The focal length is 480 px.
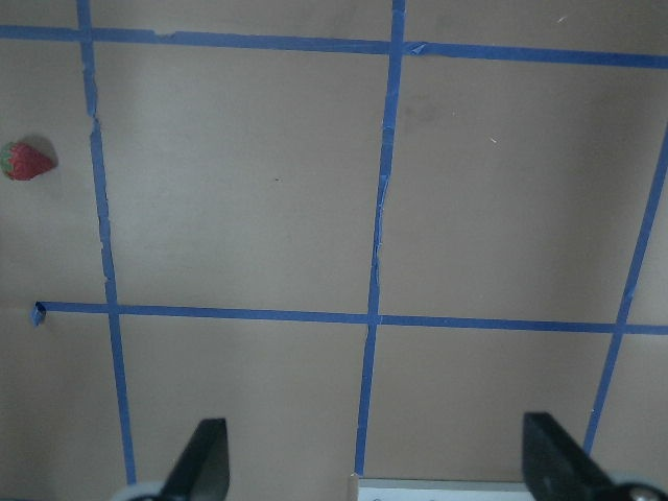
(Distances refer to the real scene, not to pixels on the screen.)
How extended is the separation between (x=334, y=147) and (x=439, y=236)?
12.1 centimetres

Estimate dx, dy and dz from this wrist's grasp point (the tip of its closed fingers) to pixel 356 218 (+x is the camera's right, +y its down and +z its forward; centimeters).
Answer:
(0.6, -8.7, 26.3)

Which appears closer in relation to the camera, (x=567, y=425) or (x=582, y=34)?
(x=582, y=34)

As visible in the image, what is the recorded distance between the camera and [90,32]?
0.374 metres

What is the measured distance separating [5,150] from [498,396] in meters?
0.500

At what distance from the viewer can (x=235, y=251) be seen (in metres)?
0.433

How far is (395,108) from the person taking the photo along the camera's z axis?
1.291 ft

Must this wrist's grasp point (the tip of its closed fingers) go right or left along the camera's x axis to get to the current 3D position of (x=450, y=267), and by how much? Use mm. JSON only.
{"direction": "right", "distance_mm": 92}

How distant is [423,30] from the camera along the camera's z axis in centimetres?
37.5

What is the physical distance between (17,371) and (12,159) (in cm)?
22.1

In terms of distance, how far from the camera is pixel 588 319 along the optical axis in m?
0.457

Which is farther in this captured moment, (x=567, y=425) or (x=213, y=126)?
(x=567, y=425)

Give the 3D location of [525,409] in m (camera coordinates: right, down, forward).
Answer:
(0.192, 0.159, 0.490)

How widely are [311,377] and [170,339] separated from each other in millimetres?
140

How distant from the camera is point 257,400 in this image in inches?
19.09

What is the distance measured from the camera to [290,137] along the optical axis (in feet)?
1.315

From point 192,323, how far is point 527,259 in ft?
1.030

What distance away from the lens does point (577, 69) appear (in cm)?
38.5

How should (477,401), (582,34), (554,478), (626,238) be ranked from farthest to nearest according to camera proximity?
1. (477,401)
2. (626,238)
3. (582,34)
4. (554,478)

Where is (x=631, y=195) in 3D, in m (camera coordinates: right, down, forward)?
(0.257, -0.049, 0.418)

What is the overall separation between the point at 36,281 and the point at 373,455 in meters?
0.370

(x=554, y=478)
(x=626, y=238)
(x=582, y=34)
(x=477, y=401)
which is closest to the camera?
(x=554, y=478)

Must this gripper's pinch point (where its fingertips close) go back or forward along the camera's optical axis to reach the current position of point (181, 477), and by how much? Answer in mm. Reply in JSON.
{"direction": "back", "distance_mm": 48}

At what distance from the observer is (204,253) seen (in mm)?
433

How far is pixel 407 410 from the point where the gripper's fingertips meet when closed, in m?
0.350

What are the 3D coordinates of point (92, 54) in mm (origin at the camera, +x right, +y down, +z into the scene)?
(-191, -155, 379)

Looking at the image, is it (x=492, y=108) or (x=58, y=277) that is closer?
(x=492, y=108)
